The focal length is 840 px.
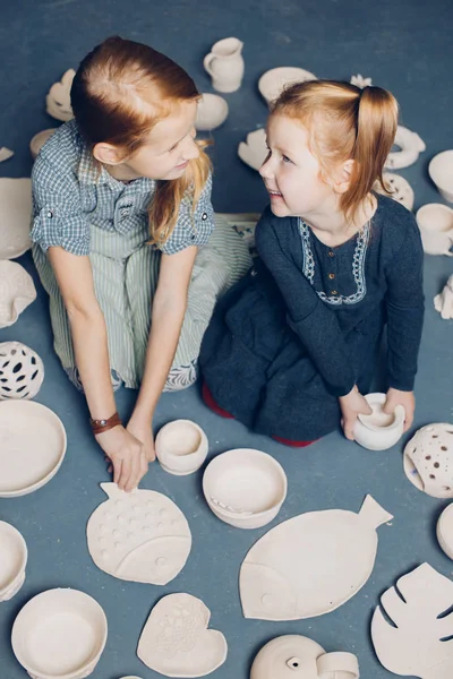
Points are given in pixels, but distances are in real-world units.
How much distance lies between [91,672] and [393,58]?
1924 mm

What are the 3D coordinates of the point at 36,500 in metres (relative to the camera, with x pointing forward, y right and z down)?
(1.59, -0.36, 0.31)

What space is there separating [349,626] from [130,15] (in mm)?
1934

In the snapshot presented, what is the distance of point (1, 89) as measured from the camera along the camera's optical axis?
234 cm

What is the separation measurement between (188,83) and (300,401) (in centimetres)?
64

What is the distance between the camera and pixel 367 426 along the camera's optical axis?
5.34 feet

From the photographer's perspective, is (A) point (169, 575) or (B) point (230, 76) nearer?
(A) point (169, 575)

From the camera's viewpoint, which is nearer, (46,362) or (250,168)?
(46,362)

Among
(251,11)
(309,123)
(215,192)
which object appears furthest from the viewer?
(251,11)

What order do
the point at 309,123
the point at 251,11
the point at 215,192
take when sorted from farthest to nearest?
the point at 251,11
the point at 215,192
the point at 309,123

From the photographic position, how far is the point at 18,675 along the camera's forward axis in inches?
54.2

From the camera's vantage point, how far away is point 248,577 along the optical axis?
1491 mm

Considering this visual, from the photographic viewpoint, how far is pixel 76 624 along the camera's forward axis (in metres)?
1.42

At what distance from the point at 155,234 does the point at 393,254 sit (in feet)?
1.39

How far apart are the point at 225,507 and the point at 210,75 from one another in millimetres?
1335

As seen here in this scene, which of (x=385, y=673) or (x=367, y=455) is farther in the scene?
(x=367, y=455)

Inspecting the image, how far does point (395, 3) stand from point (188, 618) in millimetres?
2071

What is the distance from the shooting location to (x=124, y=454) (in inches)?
60.9

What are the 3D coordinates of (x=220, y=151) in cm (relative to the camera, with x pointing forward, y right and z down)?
(220, -2, -49)

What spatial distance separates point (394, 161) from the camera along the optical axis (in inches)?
84.4

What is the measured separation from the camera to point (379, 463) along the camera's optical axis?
1.66m

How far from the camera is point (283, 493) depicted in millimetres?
1554

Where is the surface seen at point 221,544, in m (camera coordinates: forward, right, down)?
(1.54, -0.01, 0.38)
